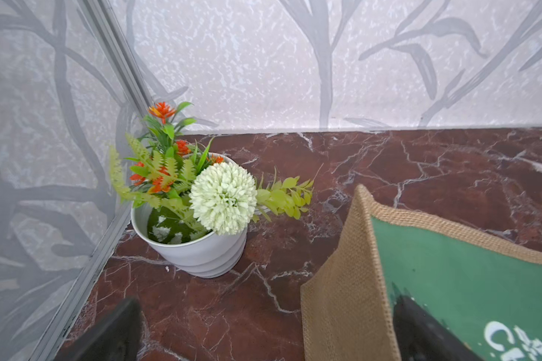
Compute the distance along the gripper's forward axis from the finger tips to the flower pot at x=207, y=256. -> 13.9 centimetres
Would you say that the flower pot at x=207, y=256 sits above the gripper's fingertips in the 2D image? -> yes
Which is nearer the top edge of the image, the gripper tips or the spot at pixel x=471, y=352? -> the gripper tips
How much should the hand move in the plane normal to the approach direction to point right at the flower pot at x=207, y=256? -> left 6.6 centimetres, down 11.3 centimetres
